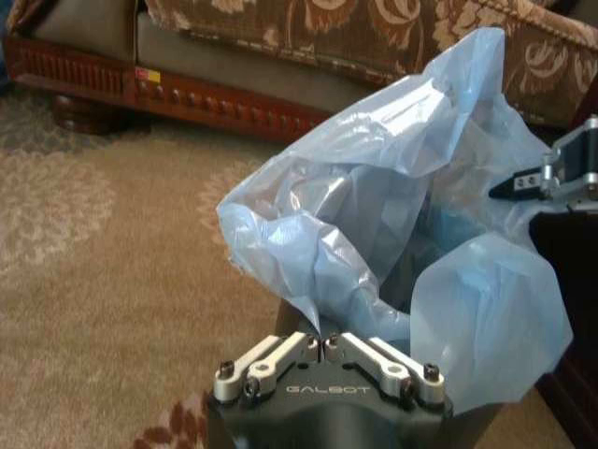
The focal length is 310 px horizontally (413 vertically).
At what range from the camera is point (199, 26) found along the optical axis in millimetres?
652

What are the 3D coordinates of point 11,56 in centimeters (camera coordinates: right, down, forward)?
(-64.9, -28.4, 67.3)

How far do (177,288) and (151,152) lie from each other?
0.41 meters

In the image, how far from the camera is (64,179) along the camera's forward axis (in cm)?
64.2

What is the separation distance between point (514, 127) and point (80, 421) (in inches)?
21.26

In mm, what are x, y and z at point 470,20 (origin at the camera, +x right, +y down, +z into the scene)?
(403, -377, 735)

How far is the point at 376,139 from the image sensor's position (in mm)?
278

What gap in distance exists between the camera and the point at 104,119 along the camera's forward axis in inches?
31.50

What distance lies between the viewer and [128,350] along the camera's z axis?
43.0 cm

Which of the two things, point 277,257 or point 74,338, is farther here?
point 74,338

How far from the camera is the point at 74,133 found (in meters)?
0.77

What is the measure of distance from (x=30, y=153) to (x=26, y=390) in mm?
497

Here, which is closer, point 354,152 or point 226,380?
point 226,380

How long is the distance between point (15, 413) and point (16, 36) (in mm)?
645

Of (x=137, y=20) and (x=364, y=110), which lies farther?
(x=137, y=20)

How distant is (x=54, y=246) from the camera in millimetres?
514

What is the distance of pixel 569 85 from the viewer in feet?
2.74
